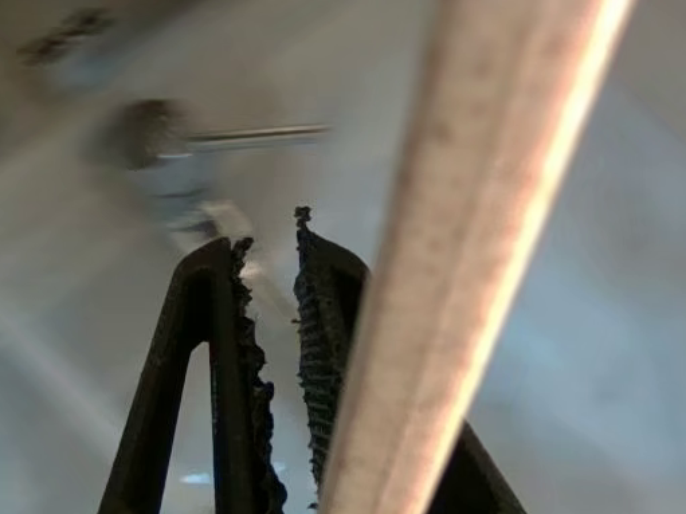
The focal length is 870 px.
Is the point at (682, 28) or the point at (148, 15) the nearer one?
point at (148, 15)
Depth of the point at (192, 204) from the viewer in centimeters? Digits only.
55.1
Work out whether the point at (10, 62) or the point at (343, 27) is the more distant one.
point at (343, 27)
